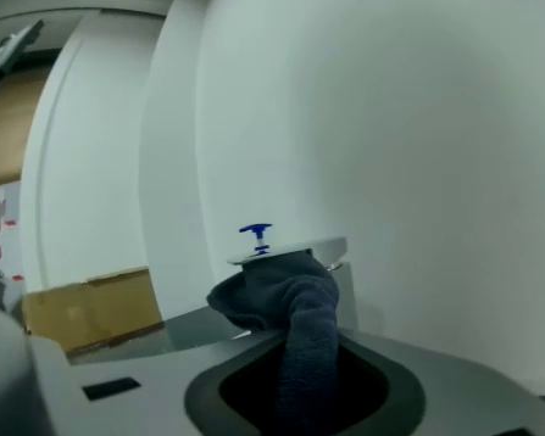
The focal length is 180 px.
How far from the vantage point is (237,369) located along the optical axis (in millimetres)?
58

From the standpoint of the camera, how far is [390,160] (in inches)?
6.13

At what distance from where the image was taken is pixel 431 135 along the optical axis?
0.121 metres

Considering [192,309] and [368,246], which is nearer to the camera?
[368,246]

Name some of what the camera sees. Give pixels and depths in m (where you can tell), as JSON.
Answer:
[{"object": "faucet", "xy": [334, 266], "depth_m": 0.145}, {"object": "cloth", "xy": [276, 290]}]

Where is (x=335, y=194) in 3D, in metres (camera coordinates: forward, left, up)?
(0.215, -0.076, 0.030)

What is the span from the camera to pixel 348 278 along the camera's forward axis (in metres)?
0.149

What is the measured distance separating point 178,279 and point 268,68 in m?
0.614

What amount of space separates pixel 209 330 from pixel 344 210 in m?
0.393

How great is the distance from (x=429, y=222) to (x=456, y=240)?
2.9cm

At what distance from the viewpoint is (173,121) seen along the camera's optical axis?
63.7 centimetres

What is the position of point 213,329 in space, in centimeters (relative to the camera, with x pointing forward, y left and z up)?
(37.7, 14.2, -25.0)

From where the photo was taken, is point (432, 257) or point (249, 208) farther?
point (249, 208)

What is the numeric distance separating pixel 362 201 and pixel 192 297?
59.9cm

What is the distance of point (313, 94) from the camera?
0.229 metres

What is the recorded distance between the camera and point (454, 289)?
107 millimetres

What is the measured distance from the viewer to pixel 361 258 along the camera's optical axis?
19.1cm
